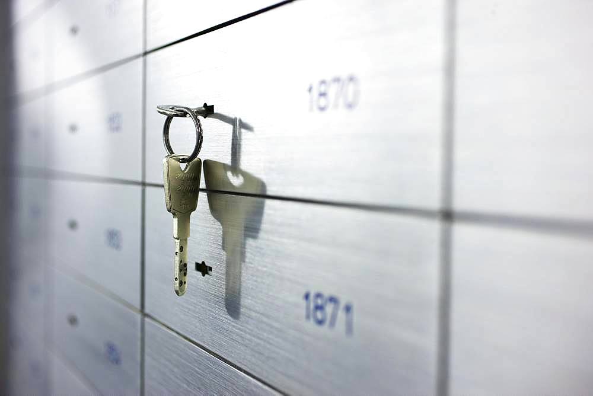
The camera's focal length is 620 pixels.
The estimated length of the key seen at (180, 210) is 6.4 cm.
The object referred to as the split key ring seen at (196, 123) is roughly 2.5 cm long.
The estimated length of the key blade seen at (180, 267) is 2.6 cm.
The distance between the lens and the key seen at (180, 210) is 28.2 cm.
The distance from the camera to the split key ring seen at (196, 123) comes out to 27.6 cm.
